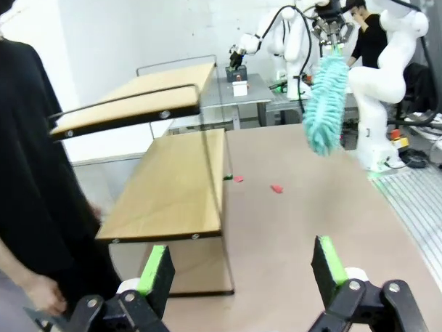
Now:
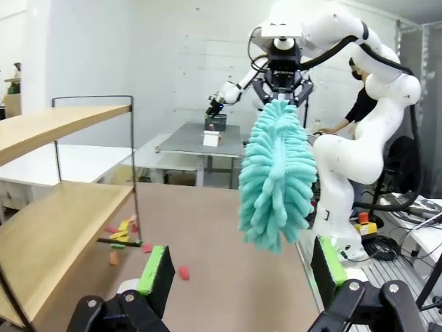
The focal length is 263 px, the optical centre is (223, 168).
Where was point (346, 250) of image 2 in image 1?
[387, 161]
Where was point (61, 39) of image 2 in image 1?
[75, 27]
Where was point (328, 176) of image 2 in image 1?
[364, 100]
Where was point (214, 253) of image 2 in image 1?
[293, 172]
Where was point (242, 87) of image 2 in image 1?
[260, 36]
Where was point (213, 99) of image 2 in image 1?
[234, 52]
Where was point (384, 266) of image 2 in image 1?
[419, 173]
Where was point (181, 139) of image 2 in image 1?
[212, 95]
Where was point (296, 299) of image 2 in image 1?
[366, 193]
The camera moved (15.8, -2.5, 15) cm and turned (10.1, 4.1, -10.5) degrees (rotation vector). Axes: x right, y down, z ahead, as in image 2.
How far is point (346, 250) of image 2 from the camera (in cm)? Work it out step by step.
Match in image 1: (387, 161)
Lens distortion: too large to triangulate
Estimated depth ≈ 78.2 cm
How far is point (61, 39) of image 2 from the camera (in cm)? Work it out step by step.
Match in image 1: (75, 27)
Lens distortion: too large to triangulate
Estimated depth ≈ 154.8 cm
